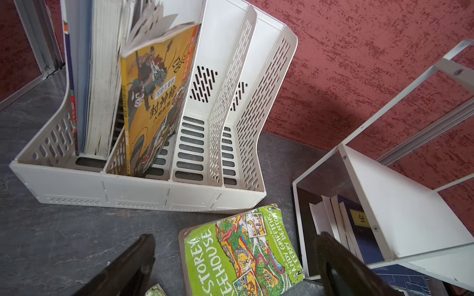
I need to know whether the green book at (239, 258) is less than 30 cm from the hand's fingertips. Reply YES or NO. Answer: YES.
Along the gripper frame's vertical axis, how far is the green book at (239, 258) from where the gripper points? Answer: 18.4 cm down.
